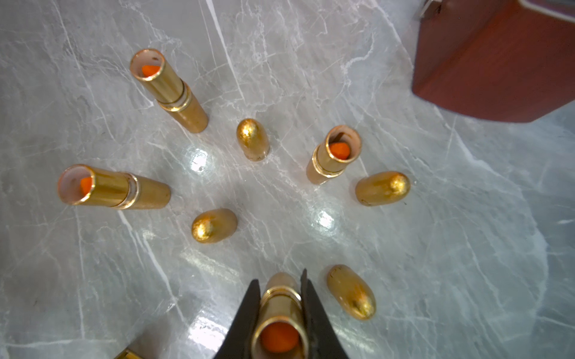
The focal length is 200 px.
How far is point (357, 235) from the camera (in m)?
0.139
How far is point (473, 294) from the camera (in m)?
0.133
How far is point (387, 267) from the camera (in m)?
0.136
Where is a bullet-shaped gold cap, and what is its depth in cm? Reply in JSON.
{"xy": [382, 188], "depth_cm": 11.4}
